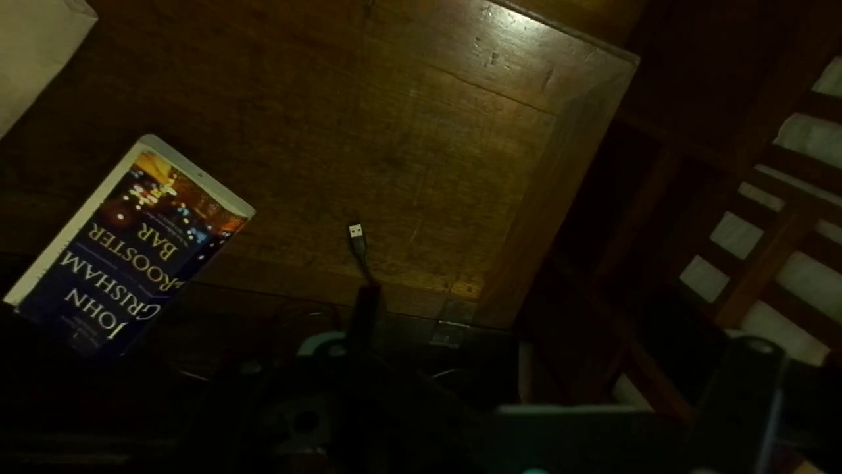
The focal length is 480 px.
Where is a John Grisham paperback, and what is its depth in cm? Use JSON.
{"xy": [131, 257], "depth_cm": 41.2}
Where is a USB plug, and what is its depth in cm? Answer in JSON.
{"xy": [356, 232], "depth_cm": 48.8}
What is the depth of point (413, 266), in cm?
52.5
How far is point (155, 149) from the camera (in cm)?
38.8
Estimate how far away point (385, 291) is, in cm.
53.2
